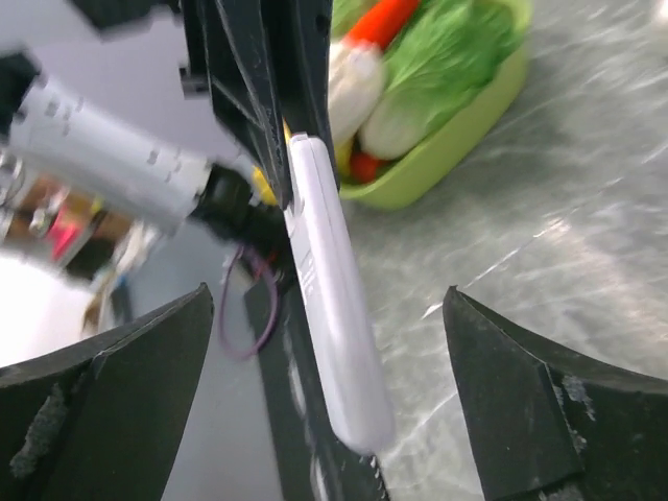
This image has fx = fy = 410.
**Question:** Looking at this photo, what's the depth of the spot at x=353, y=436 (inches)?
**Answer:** Roughly 5.8 in.

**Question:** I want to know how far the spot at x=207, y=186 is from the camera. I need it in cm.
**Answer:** Roughly 50.8 cm.

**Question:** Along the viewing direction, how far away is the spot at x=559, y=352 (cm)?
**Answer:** Roughly 9.0 cm.

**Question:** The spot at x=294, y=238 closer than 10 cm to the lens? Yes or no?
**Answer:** No.

